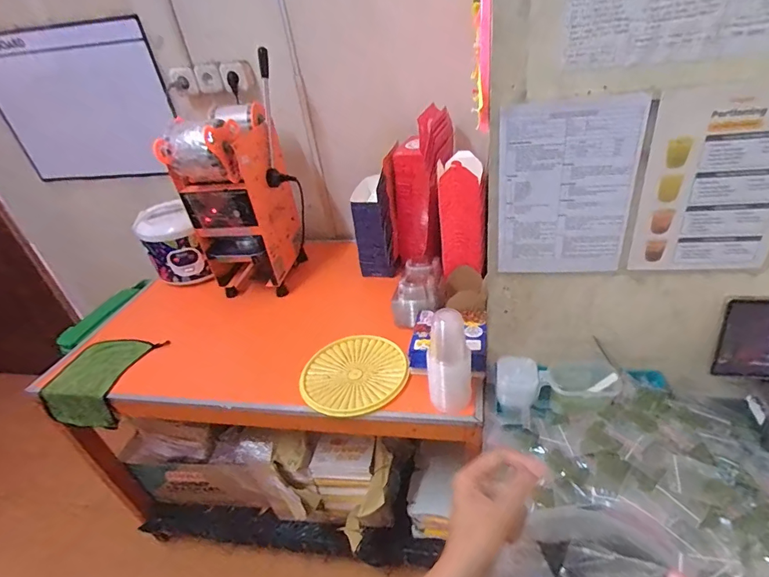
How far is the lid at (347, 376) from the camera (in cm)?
103.0
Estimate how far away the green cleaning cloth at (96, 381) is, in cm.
116.8
